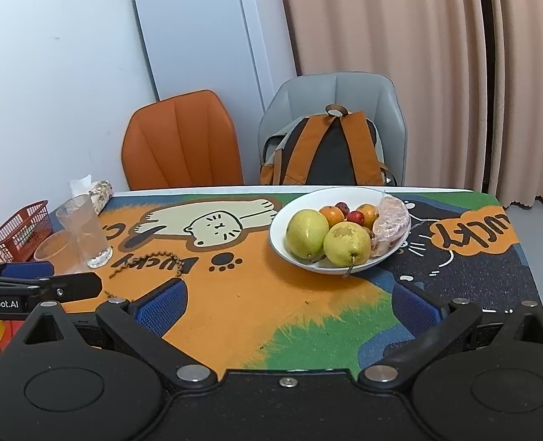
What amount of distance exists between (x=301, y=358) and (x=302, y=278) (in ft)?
0.42

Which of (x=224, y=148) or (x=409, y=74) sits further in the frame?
(x=409, y=74)

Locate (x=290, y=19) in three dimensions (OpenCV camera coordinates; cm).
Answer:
(8.3, -99.7, 136.0)

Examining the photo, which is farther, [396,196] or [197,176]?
[197,176]

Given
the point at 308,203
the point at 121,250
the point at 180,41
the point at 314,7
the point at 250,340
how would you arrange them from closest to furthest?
1. the point at 250,340
2. the point at 308,203
3. the point at 121,250
4. the point at 180,41
5. the point at 314,7

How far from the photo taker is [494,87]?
1.20m

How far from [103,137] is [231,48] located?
0.60 m

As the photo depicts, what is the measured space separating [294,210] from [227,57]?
885mm

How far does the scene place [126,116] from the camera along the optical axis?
1169 mm

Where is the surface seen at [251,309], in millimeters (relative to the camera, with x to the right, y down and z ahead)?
(-27, 115, 404)

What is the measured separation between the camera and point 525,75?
1.06m

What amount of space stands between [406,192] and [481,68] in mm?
1148

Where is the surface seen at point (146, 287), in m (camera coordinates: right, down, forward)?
(-0.200, 0.108, 0.478)

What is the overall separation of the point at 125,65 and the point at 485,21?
166.6 centimetres

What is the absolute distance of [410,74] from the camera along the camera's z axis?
132.8cm

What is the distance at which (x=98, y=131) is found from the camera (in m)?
1.04

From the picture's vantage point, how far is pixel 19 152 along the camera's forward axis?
74.2 cm

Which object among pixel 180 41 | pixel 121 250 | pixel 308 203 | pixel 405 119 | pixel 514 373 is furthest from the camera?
pixel 405 119

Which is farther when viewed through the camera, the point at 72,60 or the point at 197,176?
the point at 197,176

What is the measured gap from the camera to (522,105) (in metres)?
1.15

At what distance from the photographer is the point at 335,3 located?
1.26 metres

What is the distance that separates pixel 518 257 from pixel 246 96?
1099mm

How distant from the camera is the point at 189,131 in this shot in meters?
1.22
